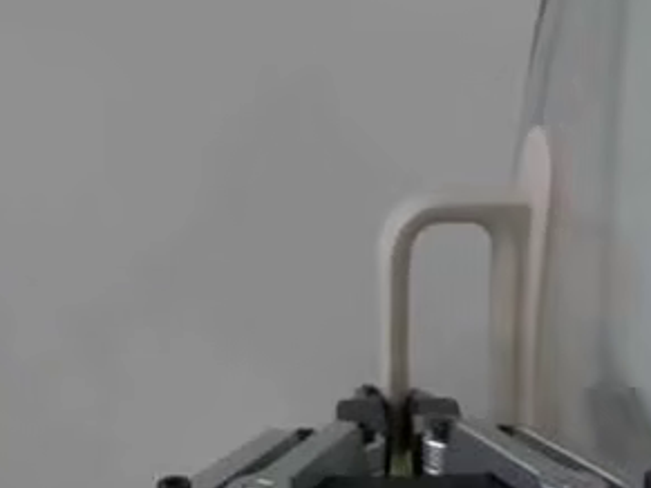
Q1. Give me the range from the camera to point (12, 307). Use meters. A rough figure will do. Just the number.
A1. 0.63

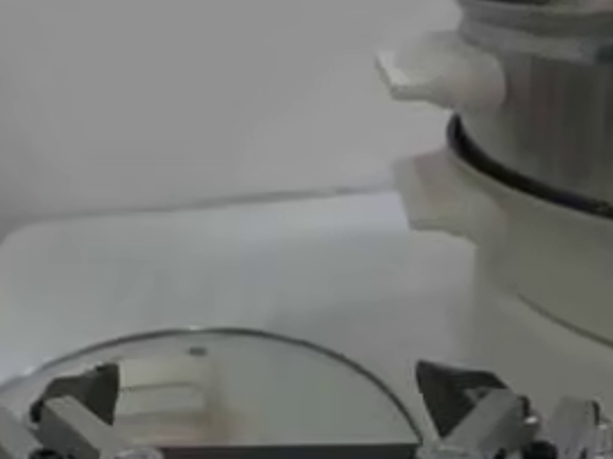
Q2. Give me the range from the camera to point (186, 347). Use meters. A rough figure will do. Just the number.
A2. 0.49

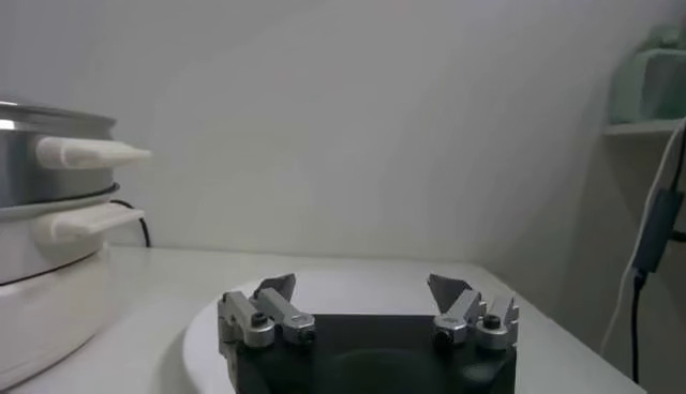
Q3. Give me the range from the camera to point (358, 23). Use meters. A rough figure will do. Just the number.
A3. 0.62

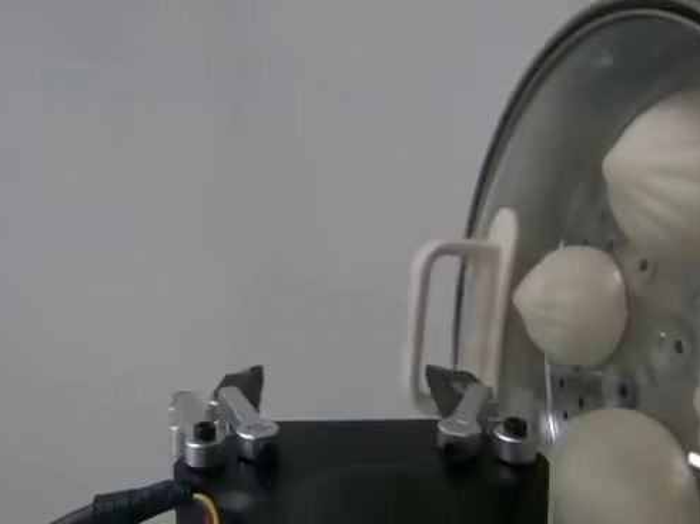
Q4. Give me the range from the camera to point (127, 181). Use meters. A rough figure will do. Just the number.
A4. 0.55

